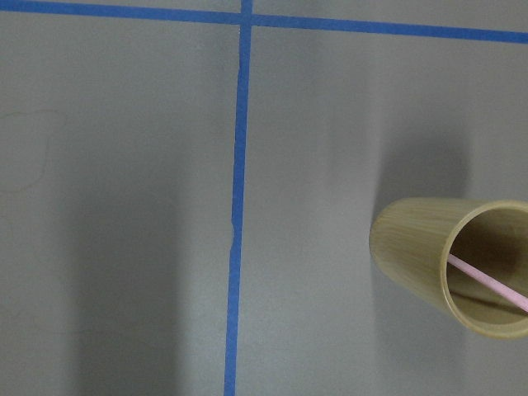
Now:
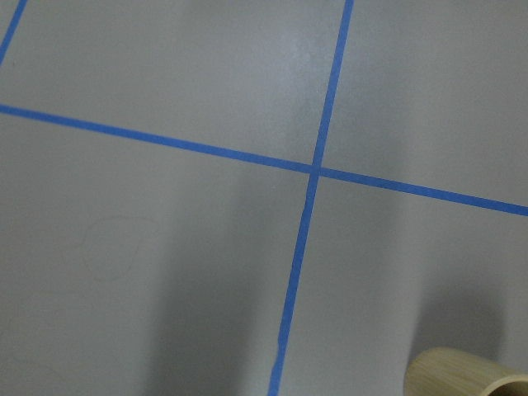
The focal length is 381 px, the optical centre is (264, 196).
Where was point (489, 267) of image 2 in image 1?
[452, 105]
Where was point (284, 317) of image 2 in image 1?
[235, 196]
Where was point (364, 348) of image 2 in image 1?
[325, 213]
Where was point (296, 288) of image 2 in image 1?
[244, 162]
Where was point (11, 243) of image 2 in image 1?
out of view
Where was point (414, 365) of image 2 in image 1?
[379, 220]
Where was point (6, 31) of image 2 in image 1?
out of view
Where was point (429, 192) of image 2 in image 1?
[382, 28]
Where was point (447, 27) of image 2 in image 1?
out of view
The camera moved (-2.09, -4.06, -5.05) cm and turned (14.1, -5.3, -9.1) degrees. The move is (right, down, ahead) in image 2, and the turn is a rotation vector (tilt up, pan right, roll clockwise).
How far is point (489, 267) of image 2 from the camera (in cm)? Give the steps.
Match in image 1: (452, 105)
Lens distortion: small
Corrected for the turn = (452, 105) rotated by (-14.1, 5.3, 9.1) degrees = (499, 232)
Disparity in y = 232 − 267 = -35 px
Pixels from centre = 232 − 196 = 36 px
Depth = (focal length × move down − pixels from centre × move ahead) / disparity = (381 × (-4.06) − 36 × (-5.05)) / (-35) = (-1546.86 − (-181.8)) / (-35) = -1365.06 / (-35) = 39.0 cm
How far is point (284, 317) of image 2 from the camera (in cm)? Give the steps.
Match in image 1: (235, 196)
Lens distortion: small
Corrected for the turn = (235, 196) rotated by (-14.1, 5.3, 9.1) degrees = (263, 289)
Disparity in y = 289 − 317 = -28 px
Pixels from centre = 289 − 196 = 93 px
Depth = (focal length × move down − pixels from centre × move ahead) / disparity = (381 × (-4.06) − 93 × (-5.05)) / (-28) = (-1546.86 − (-469.65)) / (-28) = -1077.21 / (-28) = 38.5 cm
